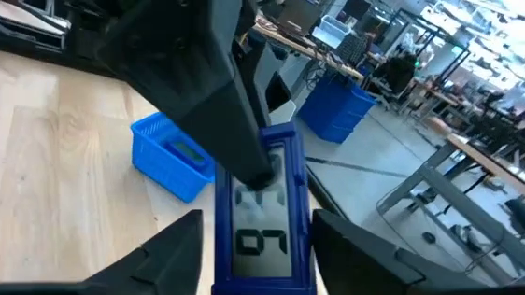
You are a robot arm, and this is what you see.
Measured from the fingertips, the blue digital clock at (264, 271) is 0.7 in away.
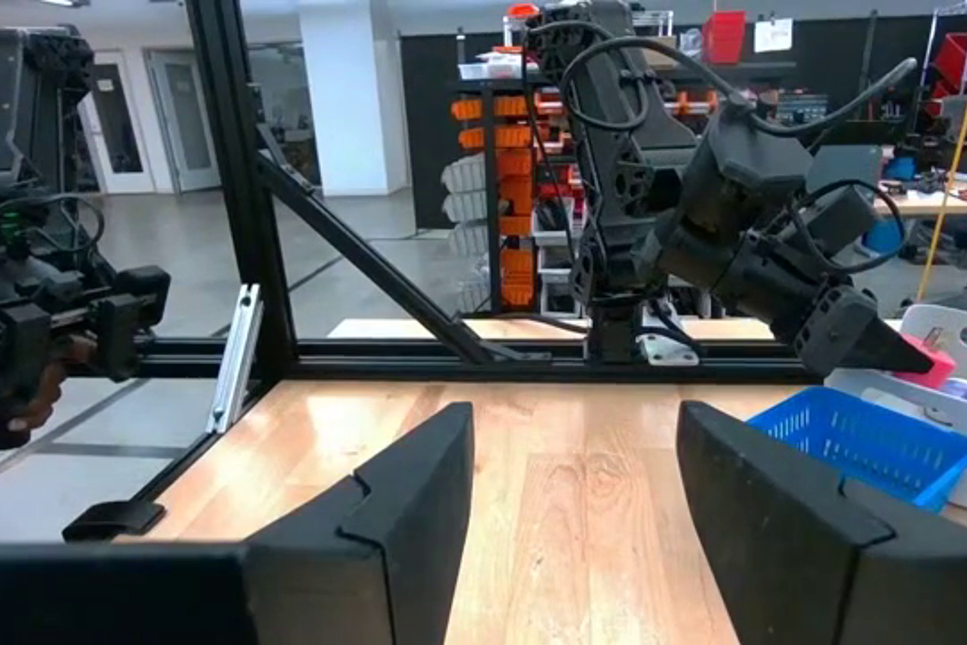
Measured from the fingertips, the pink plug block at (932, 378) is 16.3 in away.
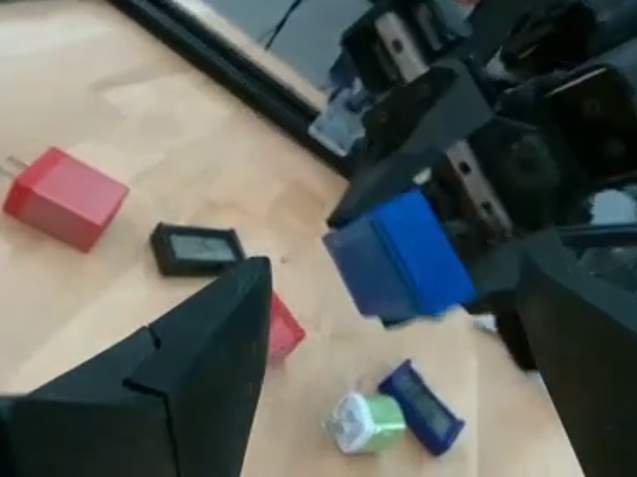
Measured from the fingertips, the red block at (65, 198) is 10.9 in away.
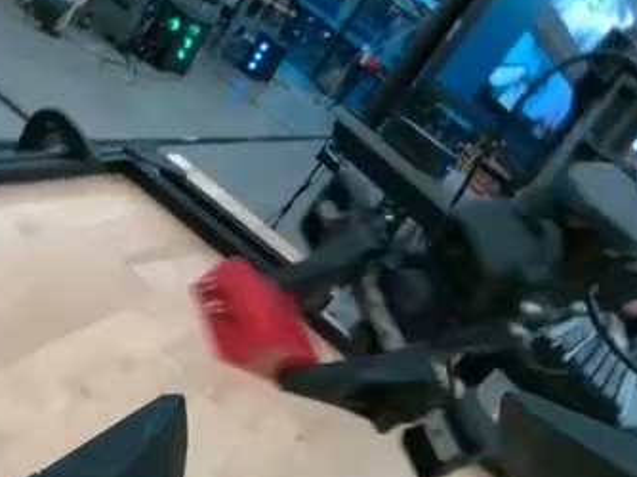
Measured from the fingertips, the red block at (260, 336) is 6.6 in away.
